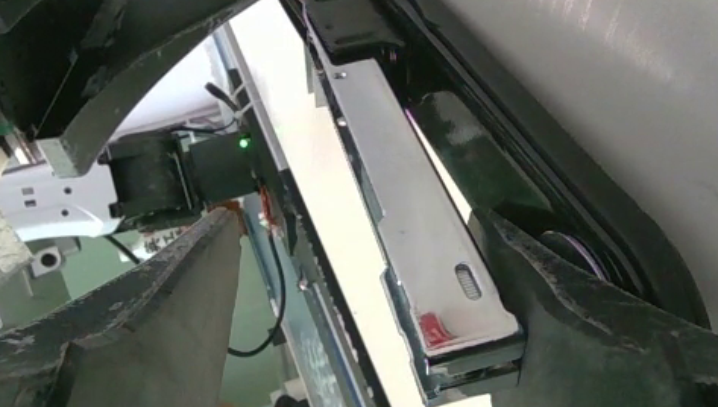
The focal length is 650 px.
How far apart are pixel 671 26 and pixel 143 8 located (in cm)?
21.1

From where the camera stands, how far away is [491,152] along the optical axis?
0.470ft

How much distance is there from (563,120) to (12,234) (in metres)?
0.15

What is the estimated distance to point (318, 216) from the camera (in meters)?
0.46

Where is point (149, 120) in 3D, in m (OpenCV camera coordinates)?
(-0.292, -0.116, 0.906)

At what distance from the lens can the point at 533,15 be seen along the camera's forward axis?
5.36 inches

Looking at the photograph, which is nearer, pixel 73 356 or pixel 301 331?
pixel 73 356

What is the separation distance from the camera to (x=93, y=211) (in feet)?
1.78

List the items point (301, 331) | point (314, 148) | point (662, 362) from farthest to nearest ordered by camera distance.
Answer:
1. point (301, 331)
2. point (314, 148)
3. point (662, 362)

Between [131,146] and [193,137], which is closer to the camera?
[131,146]

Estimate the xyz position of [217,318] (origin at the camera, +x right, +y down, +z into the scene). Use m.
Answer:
(-0.027, 0.021, 0.125)

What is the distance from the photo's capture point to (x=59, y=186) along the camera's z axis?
532 millimetres

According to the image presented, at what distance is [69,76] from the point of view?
0.23 metres

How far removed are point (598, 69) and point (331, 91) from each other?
6.4cm

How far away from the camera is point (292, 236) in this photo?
582 mm

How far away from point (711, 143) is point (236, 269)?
0.10m

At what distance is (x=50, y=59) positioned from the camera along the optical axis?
22.6 cm

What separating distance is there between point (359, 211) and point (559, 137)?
0.717 feet

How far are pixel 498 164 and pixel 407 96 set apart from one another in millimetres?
42

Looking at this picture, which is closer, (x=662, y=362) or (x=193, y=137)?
(x=662, y=362)

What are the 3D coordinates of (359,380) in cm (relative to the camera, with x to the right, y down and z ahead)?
(0.0, 13.0, 49.8)

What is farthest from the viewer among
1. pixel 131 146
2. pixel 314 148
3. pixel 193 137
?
pixel 193 137

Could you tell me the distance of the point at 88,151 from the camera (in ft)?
0.75
